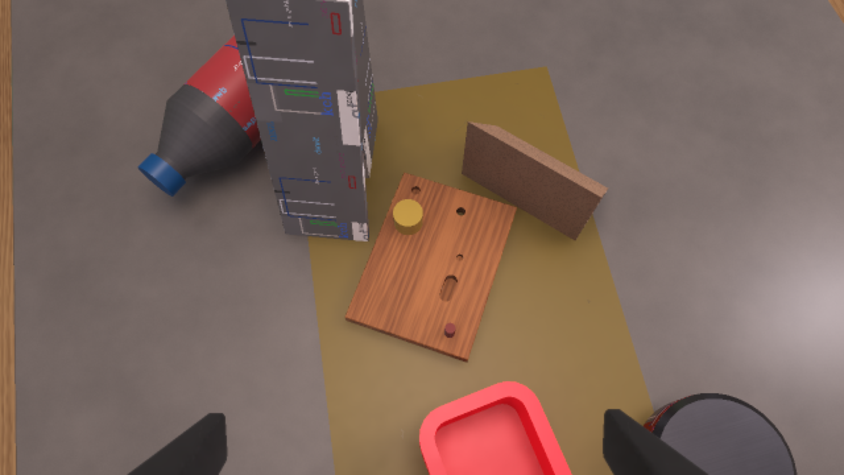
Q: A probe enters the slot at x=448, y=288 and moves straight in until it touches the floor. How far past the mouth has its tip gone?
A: 8 millimeters
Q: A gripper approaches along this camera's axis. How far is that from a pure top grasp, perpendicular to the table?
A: 22 degrees
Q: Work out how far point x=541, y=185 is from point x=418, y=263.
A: 99 millimeters
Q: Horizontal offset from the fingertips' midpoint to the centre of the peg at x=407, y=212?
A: 165 millimeters
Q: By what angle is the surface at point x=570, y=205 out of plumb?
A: 0 degrees
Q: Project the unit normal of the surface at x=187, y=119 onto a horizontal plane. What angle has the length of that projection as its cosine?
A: 58 degrees
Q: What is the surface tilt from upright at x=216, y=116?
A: 57 degrees
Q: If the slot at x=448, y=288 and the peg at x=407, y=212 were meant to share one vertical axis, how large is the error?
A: 57 millimeters
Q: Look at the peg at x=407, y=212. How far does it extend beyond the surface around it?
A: 16 millimeters
